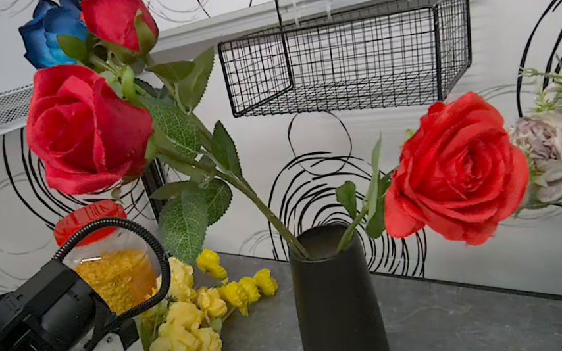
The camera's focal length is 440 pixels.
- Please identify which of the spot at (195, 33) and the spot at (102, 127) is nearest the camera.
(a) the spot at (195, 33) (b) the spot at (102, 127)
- b
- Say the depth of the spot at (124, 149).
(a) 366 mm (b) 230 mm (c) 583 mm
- b
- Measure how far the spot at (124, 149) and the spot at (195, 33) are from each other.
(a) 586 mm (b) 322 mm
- a
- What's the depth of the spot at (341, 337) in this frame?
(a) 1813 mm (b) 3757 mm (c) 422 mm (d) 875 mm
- c
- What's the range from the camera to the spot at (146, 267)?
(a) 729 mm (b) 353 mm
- a
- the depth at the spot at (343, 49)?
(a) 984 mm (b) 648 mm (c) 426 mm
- b
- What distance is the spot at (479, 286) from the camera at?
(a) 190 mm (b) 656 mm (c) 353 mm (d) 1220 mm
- b
